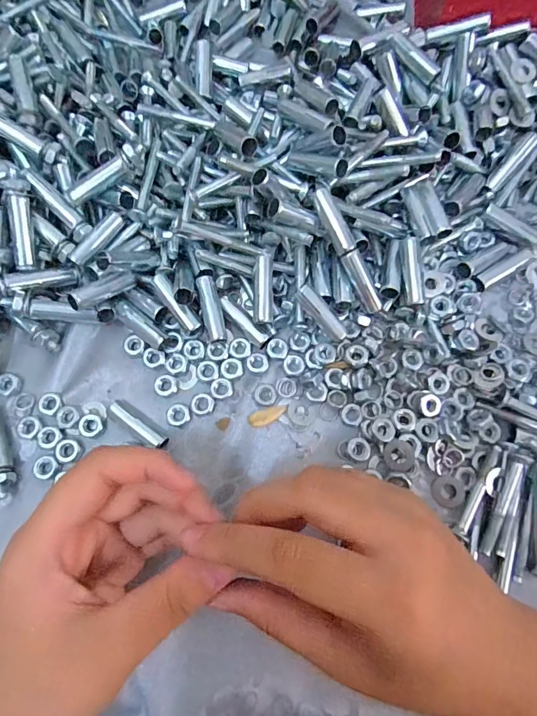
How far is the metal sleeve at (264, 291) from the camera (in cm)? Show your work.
Edge pixels: (263, 251), (263, 325)
Real span: about 4.3 cm
Span in the image = 325 - 251 = 74 px
Focal length: about 420 px
Distance = focal length * real span / span in the image = 420 * 4.3 / 74 = 24.4 cm
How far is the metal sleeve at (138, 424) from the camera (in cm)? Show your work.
Edge pixels: (112, 402), (163, 448)
Real span: about 3.9 cm
Span in the image = sqrt((163 - 112)^2 + (448 - 402)^2) = 69 px
Distance = focal length * real span / span in the image = 420 * 3.9 / 69 = 23.7 cm
